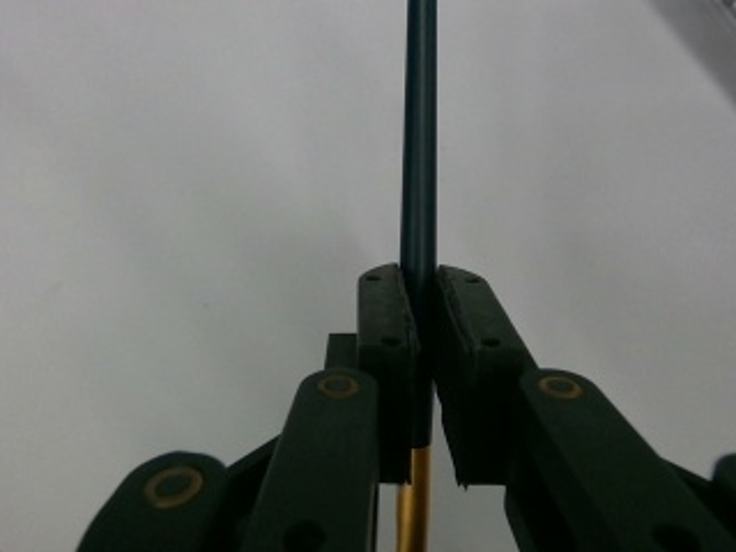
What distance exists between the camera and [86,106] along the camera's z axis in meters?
0.17

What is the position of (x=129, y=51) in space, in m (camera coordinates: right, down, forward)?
(-0.081, -0.076, 0.169)

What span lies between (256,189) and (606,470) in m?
0.14

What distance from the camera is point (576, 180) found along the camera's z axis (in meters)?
0.16

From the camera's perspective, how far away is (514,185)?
162mm

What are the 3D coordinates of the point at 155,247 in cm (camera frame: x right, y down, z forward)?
(-7.2, -1.0, 16.9)

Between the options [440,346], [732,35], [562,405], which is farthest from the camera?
[732,35]

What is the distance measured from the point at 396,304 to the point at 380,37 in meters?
0.11

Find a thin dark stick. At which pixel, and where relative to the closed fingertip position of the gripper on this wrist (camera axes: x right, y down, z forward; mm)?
(417,139), offset (-2, -30, -26)

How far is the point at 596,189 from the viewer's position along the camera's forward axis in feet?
0.53

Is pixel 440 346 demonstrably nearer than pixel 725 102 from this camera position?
Yes

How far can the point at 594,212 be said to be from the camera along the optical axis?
160mm

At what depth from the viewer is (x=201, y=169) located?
16.8cm

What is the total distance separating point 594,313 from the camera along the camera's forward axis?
0.16m

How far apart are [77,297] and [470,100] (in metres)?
0.15

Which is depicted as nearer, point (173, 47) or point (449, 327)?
point (449, 327)

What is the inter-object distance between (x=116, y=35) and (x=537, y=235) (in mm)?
156

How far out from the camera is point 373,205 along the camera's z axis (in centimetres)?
16.5
